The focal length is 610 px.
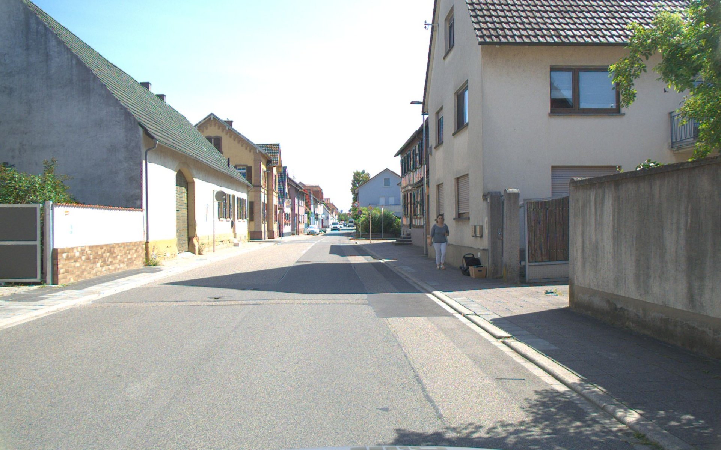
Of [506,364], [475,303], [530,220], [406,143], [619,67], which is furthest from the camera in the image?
[406,143]

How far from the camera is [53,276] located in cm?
1473

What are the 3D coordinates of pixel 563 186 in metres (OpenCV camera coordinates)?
(5.34, -0.89, 16.42)

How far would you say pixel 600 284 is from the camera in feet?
29.9

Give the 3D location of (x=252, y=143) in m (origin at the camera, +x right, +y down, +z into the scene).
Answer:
(-10.94, -7.16, 58.55)

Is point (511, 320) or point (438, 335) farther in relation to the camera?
point (511, 320)

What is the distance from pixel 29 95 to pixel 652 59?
867 inches

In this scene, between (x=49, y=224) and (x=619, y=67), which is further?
(x=49, y=224)

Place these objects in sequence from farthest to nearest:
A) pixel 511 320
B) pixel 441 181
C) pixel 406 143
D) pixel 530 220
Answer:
pixel 406 143 → pixel 441 181 → pixel 530 220 → pixel 511 320

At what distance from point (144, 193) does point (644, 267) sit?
1807 centimetres

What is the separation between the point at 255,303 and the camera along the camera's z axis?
1176cm

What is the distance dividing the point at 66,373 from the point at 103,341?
1964mm

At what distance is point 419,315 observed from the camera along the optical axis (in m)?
10.0

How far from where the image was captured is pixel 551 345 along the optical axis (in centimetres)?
742

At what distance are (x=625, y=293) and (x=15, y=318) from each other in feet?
31.4

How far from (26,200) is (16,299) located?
3553 millimetres

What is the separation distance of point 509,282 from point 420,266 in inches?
263

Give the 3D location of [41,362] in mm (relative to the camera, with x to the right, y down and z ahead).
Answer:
(-3731, 1545, 6969)

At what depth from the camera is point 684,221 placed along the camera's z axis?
7.00 meters

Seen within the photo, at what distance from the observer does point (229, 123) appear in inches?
2572

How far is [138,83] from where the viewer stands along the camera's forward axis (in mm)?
36412

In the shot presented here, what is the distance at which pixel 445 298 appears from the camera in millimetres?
11902

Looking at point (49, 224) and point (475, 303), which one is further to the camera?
point (49, 224)
